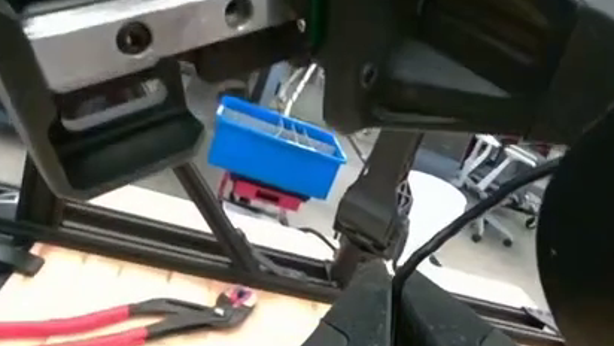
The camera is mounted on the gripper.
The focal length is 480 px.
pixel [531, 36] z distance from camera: 8.5 cm
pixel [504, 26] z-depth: 8.9 cm
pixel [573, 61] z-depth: 8.2 cm
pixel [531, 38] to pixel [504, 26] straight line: 0.6 cm
